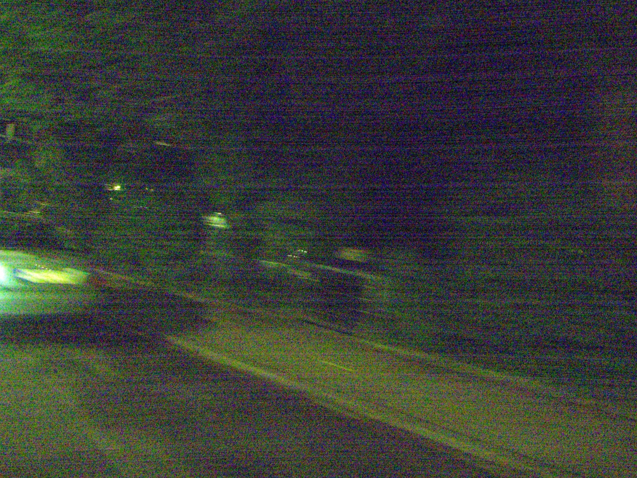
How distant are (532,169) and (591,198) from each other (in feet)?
2.62

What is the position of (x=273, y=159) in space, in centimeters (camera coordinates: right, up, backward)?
(-91, 154, -801)

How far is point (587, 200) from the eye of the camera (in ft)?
16.6

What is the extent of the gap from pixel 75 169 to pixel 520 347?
11663mm

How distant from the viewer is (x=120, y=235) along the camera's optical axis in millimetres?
10018

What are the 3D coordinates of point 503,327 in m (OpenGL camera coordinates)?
(2.50, -1.15, -5.24)

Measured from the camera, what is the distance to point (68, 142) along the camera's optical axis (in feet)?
41.1

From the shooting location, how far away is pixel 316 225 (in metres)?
7.27

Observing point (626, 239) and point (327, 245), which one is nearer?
point (626, 239)

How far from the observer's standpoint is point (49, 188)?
1257 cm

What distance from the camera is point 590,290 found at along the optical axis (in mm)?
5044

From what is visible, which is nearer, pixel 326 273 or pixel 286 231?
pixel 286 231

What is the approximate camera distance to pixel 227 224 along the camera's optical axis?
27.6 ft

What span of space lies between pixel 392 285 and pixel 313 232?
6.47 feet

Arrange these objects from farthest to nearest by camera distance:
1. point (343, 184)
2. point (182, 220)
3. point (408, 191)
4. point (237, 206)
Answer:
point (408, 191)
point (182, 220)
point (237, 206)
point (343, 184)

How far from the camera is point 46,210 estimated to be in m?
13.1

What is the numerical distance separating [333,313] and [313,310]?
0.56 m

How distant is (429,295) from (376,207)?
7.70 m

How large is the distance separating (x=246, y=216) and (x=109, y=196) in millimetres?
5523

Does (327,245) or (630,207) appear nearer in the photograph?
(630,207)

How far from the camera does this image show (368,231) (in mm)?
13899

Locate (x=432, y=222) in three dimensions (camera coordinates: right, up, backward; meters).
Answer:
(3.18, 0.42, -10.93)

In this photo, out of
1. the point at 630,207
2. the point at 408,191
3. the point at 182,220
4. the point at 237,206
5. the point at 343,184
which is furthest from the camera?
the point at 408,191
